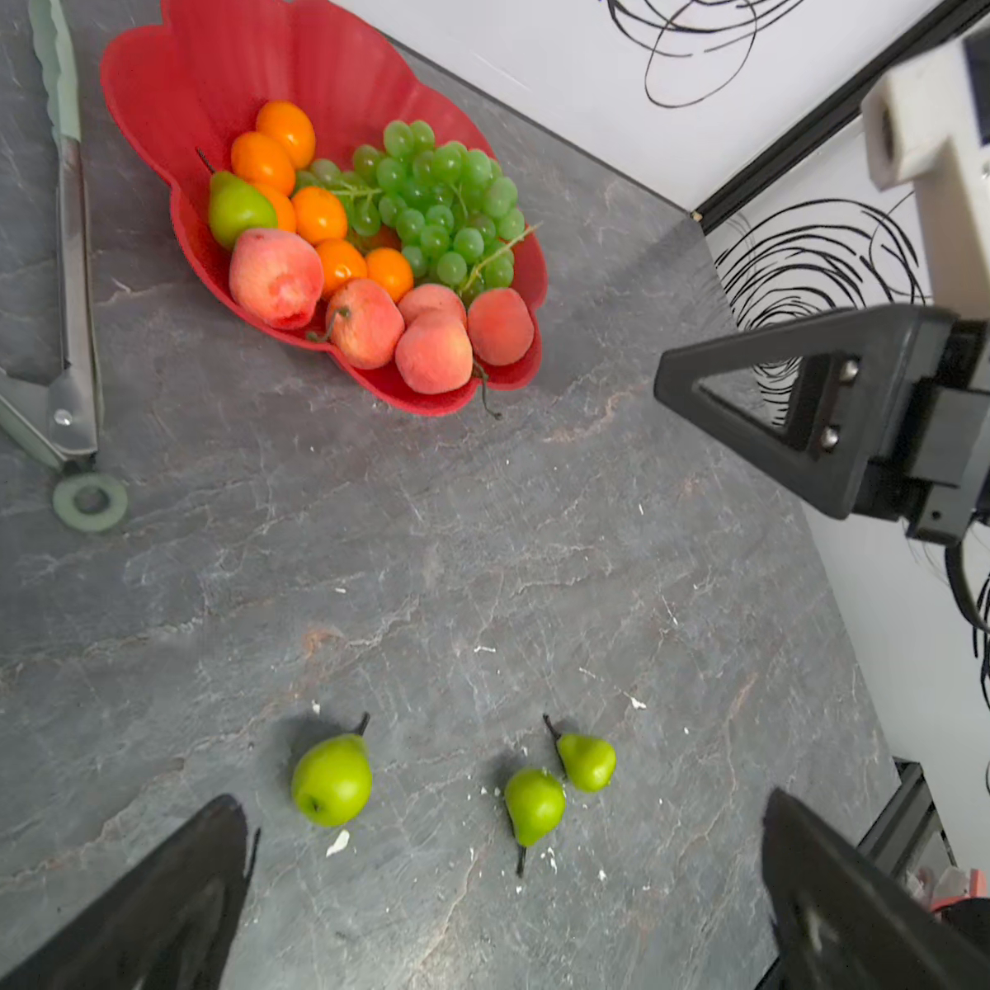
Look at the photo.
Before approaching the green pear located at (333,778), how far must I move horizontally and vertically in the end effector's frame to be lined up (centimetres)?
In the gripper frame, pointing the fingers straight at the green pear located at (333,778) calls for a shift of 6.8 centimetres left and 10.5 centimetres down.
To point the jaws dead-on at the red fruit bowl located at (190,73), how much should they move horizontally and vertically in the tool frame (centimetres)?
The in-plane displacement from the gripper axis to the red fruit bowl located at (190,73) amounts to 15.4 centimetres left and 14.3 centimetres up.
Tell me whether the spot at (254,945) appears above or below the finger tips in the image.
In the image, the spot at (254,945) is below the finger tips.
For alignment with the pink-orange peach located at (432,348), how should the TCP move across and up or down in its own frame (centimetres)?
To line the gripper up with the pink-orange peach located at (432,348) in its own frame, it should move 3.5 centimetres left and 2.6 centimetres up.
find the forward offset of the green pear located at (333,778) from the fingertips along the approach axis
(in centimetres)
9.2 centimetres more.
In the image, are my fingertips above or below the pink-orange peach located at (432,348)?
In the image, the fingertips are below the pink-orange peach located at (432,348).
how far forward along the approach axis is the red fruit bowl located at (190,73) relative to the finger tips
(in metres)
About 0.278 metres, forward only.
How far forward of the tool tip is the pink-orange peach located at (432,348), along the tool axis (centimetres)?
22.8 centimetres in the pointing direction.
